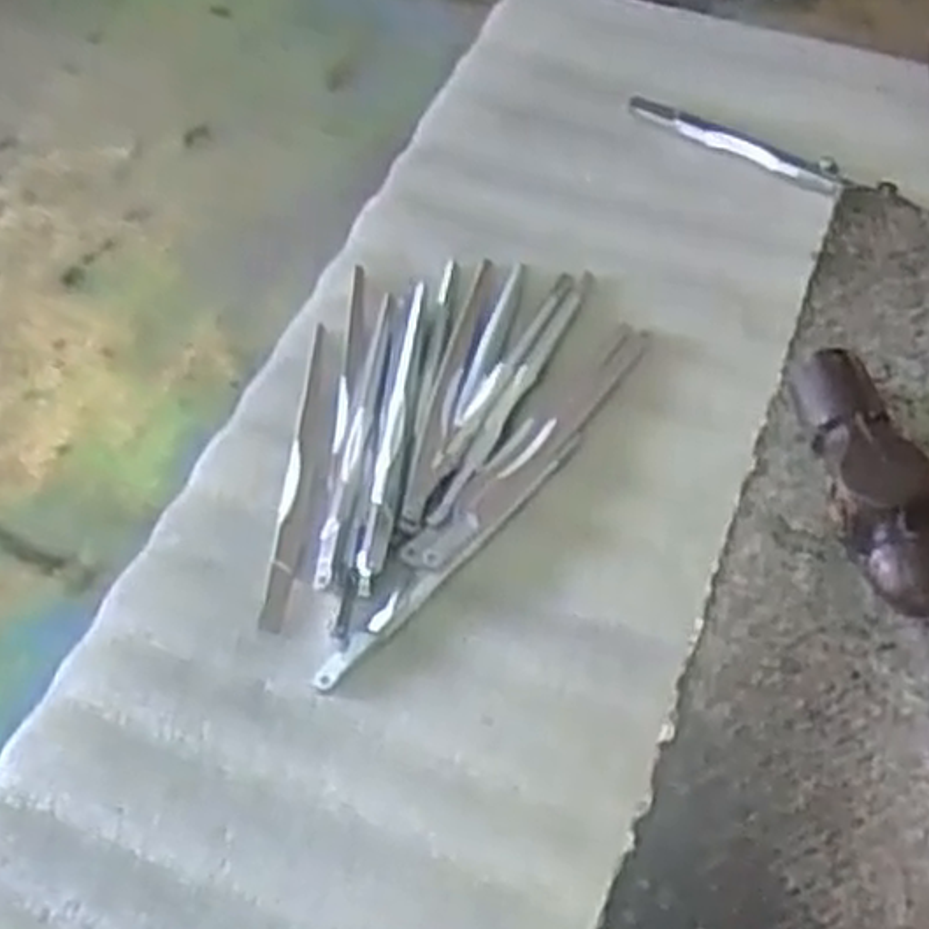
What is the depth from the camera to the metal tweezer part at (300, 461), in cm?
37.5
